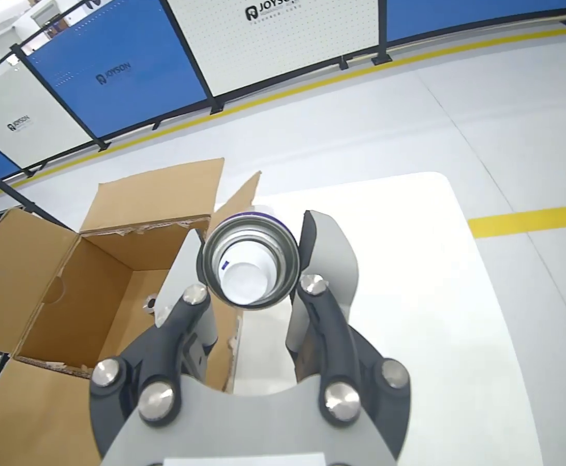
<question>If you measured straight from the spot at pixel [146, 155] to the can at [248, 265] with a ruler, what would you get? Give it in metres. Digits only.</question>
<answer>2.587</answer>
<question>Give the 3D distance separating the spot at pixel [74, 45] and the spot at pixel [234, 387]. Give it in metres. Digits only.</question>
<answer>2.828</answer>
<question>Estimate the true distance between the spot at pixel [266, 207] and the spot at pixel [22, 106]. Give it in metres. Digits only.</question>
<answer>3.257</answer>
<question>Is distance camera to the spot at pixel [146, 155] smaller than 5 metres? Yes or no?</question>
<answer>Yes</answer>
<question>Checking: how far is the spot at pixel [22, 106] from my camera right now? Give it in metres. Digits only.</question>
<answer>2.097</answer>
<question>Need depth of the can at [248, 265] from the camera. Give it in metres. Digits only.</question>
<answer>0.092</answer>
